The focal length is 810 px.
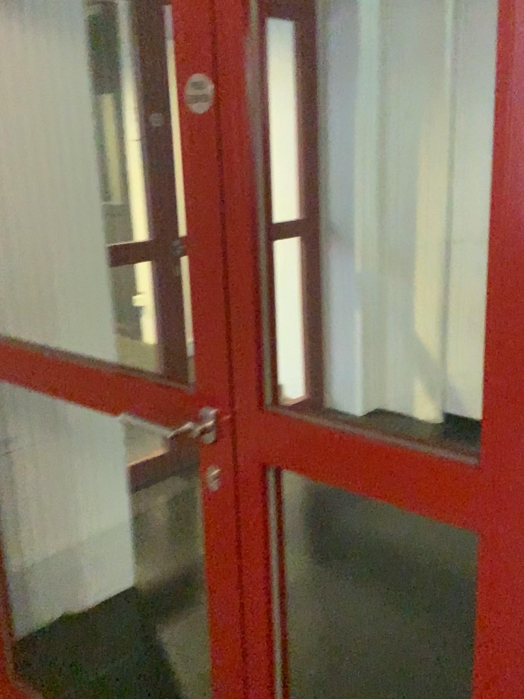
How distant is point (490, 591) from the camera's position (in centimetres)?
108

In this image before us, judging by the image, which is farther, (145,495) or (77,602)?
(145,495)

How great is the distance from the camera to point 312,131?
417 centimetres

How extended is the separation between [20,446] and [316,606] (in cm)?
110

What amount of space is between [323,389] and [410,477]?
11.5 ft

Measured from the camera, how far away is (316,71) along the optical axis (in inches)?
162

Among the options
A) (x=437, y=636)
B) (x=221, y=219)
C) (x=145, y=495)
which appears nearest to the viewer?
(x=221, y=219)

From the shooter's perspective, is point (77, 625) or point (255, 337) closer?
point (255, 337)

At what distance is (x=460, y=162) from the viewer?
3894mm

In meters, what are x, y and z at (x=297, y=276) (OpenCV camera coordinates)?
(0.19, -0.40, 4.39)

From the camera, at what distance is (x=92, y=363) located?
1.66m

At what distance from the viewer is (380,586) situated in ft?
9.15

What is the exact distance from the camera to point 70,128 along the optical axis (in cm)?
245

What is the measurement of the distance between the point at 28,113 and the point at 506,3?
1762 millimetres

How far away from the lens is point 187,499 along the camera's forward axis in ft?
10.8

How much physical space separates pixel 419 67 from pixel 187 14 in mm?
2956

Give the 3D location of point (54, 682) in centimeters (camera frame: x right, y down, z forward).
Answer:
(-61, 97, 238)

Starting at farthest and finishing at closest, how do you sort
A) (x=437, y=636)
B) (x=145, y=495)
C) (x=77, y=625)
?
1. (x=145, y=495)
2. (x=77, y=625)
3. (x=437, y=636)

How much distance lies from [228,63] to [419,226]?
307 cm

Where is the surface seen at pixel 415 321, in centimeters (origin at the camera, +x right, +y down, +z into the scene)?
(81, -15, 426)

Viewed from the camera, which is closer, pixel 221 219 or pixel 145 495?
pixel 221 219

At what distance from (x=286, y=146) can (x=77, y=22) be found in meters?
1.91

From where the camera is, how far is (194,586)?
292 centimetres
